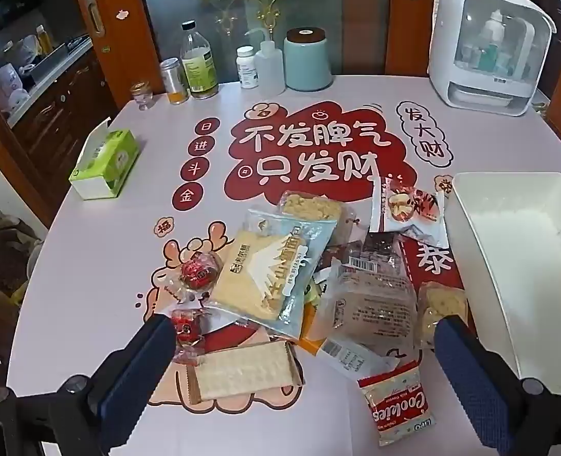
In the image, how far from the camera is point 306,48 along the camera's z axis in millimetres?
590

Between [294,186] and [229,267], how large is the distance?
180 millimetres

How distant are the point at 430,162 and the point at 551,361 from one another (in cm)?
38.6

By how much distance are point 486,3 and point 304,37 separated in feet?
1.331

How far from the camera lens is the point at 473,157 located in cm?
50.4

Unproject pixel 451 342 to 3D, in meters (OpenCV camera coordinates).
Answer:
(0.057, 0.038, 0.090)

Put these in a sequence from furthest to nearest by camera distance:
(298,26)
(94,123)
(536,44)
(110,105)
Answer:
(110,105) > (94,123) > (298,26) > (536,44)

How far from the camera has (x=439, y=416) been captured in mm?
272

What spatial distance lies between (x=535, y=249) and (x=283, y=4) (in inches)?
28.59

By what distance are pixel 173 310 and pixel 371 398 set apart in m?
0.250

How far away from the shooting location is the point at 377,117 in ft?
1.953

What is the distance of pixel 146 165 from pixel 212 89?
26.3 centimetres

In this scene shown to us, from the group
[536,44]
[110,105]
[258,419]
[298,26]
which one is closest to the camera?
[258,419]

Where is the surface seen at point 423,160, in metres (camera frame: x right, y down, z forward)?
(0.250, -0.120, 0.508)

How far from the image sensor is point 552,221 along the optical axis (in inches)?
15.25

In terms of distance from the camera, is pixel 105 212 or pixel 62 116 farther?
pixel 62 116

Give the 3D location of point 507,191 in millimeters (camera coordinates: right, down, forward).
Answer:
(339, -56, 384)

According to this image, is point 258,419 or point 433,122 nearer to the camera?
point 258,419

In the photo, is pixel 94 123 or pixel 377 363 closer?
pixel 377 363

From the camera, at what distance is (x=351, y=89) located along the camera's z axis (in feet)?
2.206

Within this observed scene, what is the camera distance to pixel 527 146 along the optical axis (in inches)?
20.29

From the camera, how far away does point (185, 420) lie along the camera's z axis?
30.2 centimetres

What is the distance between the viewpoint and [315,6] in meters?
0.620
